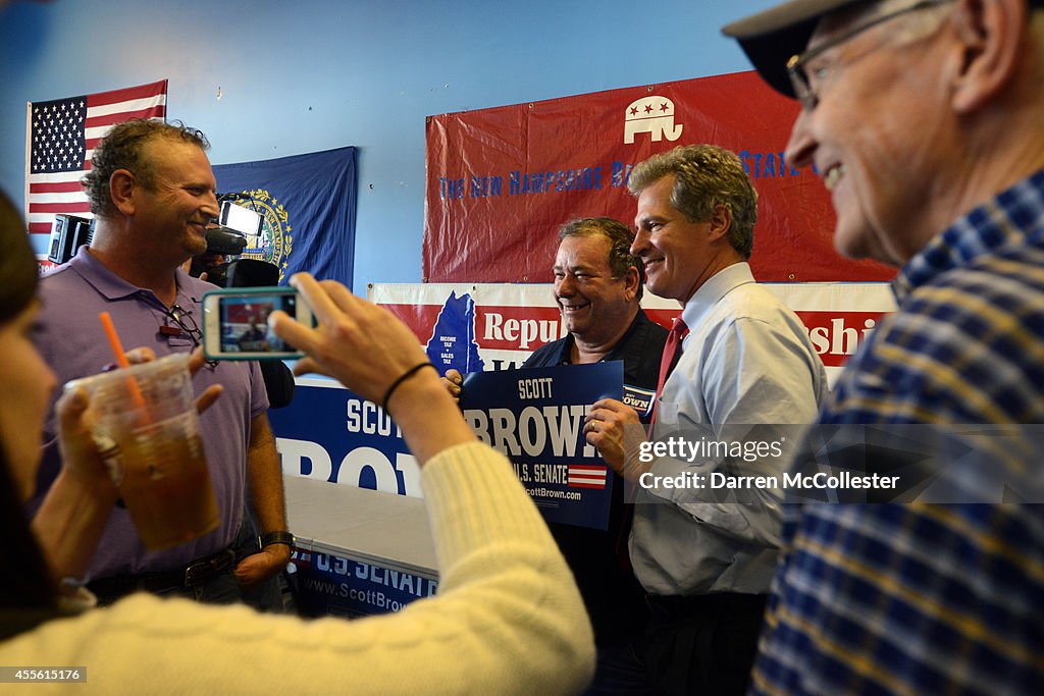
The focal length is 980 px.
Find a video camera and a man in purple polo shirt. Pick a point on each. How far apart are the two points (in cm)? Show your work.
Video camera: pixel (233, 245), depth: about 224.4 cm
Man in purple polo shirt: pixel (168, 321), depth: about 144.5 cm
Offset across the image: about 24.0 cm
Depth offset = 224.4 - 144.5 = 79.9 cm
Total distance = sqrt(offset across the image^2 + depth offset^2) = sqrt(24.0^2 + 79.9^2) = 83.4 cm
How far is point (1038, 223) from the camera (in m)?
0.646
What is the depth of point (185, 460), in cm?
94.1
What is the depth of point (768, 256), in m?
2.096
